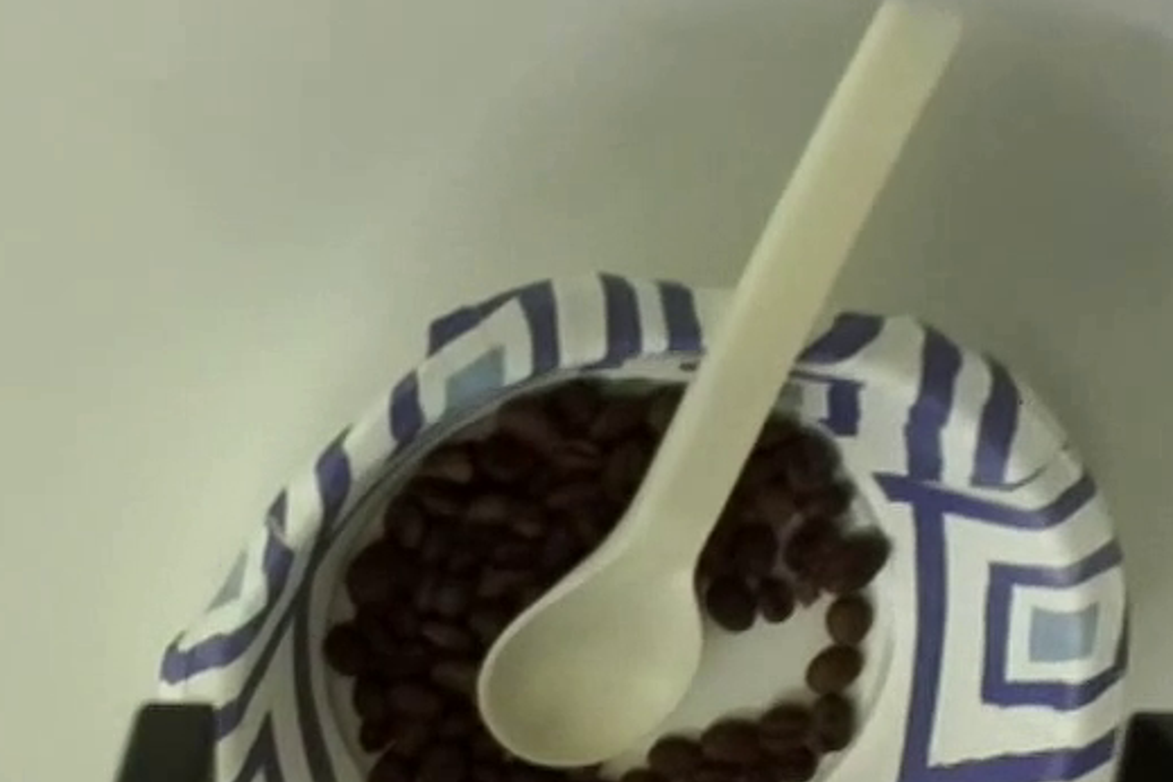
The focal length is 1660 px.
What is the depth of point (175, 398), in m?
0.270
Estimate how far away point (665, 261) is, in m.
0.259
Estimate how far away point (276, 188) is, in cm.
25.3
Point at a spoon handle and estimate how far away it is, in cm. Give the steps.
Location: (776, 310)
Endpoints: (648, 548), (935, 10)
Size in pixels = sqrt((935 - 648)^2 + (548 - 10)^2) = 610 px
Real size ≈ 8.2 cm
Distance = focal length * real size / size in pixels = 1660 * 8.2 / 610 = 22.3 cm
